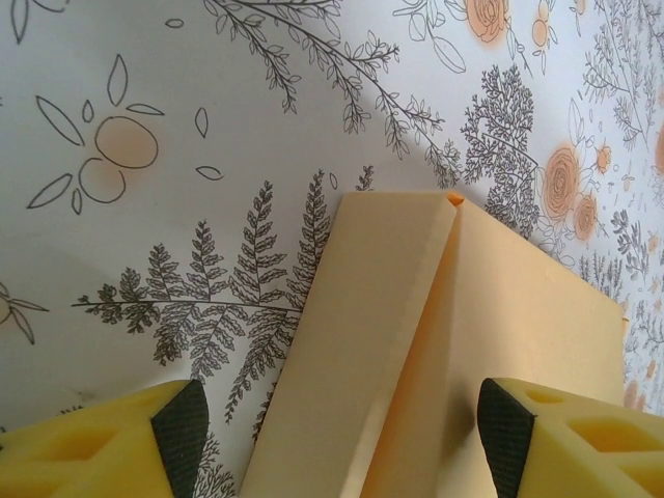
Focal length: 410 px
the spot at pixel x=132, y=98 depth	9 cm
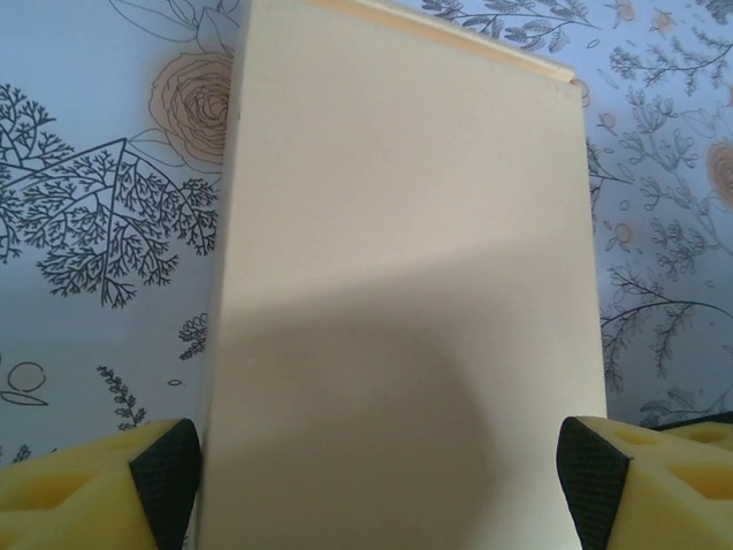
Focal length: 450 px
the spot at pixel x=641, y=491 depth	7 cm
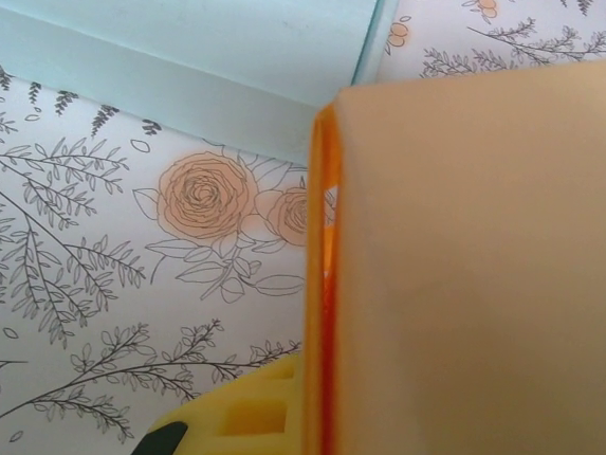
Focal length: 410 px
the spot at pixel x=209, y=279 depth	16 cm
